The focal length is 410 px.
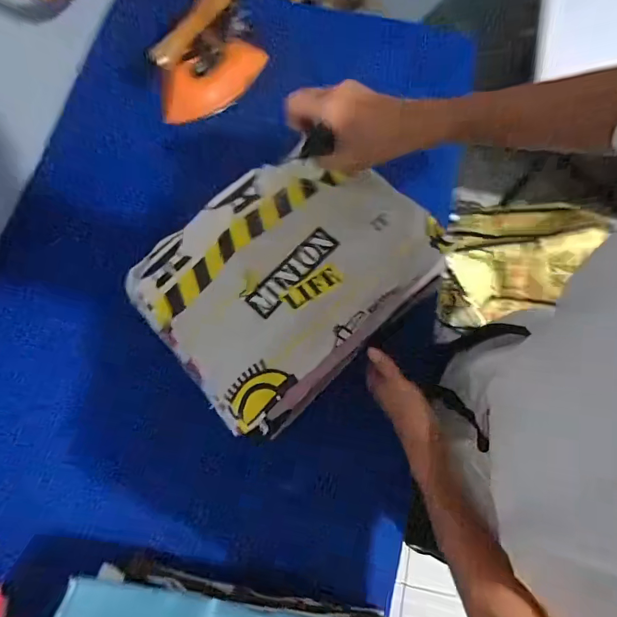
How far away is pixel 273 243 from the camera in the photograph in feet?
1.59

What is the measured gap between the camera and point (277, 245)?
48.6 cm

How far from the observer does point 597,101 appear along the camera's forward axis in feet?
1.23

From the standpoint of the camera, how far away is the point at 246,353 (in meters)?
0.50

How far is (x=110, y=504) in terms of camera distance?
0.55 meters

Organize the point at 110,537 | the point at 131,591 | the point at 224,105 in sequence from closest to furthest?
the point at 131,591 < the point at 110,537 < the point at 224,105

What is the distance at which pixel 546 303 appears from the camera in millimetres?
962

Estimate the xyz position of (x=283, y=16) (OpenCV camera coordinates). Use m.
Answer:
(-0.043, -0.500, 0.704)

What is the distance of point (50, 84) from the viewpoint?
61.0 cm

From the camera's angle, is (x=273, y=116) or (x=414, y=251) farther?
(x=273, y=116)

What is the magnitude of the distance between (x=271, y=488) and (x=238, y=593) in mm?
141

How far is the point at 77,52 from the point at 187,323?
1.544ft

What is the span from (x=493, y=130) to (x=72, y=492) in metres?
0.66

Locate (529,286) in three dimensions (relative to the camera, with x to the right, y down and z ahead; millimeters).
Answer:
(522, -52, 970)

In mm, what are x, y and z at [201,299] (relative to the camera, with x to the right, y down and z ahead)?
(-126, -10, 485)

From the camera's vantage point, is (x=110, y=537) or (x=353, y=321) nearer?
(x=353, y=321)

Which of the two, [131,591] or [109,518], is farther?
[109,518]

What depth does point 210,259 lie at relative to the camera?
0.48 meters

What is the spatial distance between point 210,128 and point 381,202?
38.2 cm

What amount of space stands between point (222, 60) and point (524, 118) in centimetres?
51.2

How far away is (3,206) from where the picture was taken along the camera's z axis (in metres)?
0.60

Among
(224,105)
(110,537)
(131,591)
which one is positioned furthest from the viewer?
(224,105)

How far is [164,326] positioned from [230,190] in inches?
7.17
